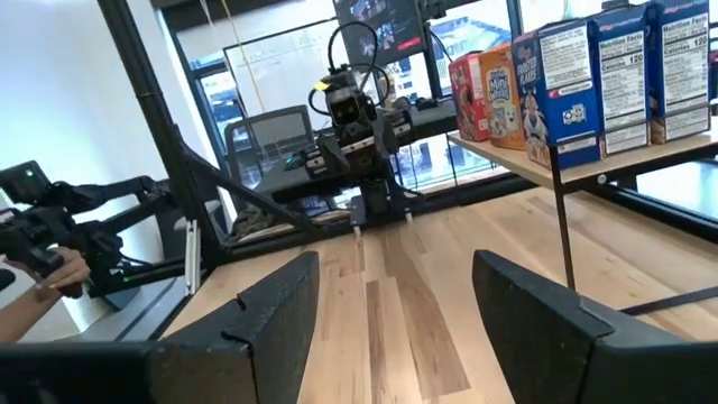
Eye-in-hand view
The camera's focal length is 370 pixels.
> How should the jaws travel relative to themselves to get to the orange box at (502, 101)? Report lengths in metres.
Right by 0.155 m, up by 0.015 m and forward by 0.367 m
> How far should I advance the hand so its fingertips are level with the blue cereal box at (552, 56)? Report lengths in metres.
0.230 m
> how do i move the hand so it points straight at the blue cereal box at (552, 56), left/right and up/down
Report lengths in metres.
Right by 0.144 m and up by 0.063 m
